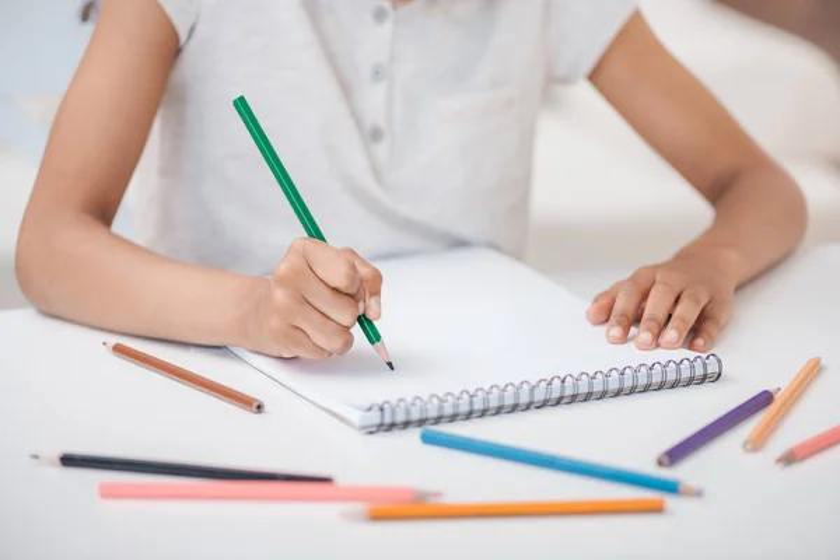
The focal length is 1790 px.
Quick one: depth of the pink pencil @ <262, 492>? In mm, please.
905
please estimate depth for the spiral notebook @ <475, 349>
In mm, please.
1104
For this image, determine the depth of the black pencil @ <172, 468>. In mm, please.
927
